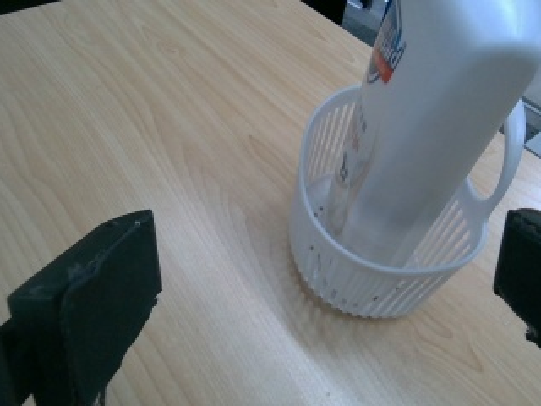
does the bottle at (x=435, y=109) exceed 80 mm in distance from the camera yep
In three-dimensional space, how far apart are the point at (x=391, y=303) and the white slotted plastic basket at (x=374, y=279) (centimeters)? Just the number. 4.4
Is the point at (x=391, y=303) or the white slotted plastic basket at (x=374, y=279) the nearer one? white slotted plastic basket at (x=374, y=279)
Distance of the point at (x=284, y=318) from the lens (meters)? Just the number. 0.242
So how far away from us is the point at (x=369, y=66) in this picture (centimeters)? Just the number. 15.8
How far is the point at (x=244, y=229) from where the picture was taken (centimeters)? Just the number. 28.1
